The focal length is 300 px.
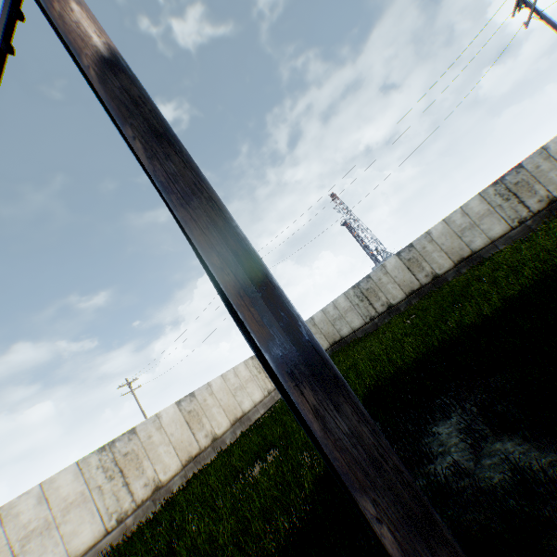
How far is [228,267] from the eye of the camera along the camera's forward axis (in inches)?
47.2

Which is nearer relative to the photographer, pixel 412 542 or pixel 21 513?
pixel 412 542

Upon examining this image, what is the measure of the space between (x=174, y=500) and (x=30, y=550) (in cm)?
459

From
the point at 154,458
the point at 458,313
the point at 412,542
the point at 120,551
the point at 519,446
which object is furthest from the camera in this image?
the point at 154,458

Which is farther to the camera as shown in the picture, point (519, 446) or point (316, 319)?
point (316, 319)

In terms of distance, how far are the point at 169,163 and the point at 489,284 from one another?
12.7 meters

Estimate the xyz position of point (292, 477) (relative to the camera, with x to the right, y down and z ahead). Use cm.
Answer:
(32, 456, 690)

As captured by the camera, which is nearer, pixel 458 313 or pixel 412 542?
pixel 412 542

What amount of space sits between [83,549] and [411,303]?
20.6m

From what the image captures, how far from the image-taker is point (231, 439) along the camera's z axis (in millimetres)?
17388

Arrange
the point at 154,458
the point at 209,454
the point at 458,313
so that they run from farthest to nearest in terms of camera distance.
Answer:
the point at 209,454 → the point at 154,458 → the point at 458,313

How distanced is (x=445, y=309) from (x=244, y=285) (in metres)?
13.0

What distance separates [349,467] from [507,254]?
54.2 ft

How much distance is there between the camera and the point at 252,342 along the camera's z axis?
1207mm

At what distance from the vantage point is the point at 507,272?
10800 mm

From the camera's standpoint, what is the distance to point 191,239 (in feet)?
4.30

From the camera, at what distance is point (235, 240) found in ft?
4.05

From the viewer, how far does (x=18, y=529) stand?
33.9 ft

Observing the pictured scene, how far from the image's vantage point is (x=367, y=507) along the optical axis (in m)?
1.02

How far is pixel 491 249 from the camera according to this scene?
1795cm

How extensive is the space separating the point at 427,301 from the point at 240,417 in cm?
1351

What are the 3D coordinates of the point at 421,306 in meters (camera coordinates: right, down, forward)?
(8.24, 1.60, 16.96)

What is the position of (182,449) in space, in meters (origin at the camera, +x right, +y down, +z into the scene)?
(-4.86, 8.65, 15.31)
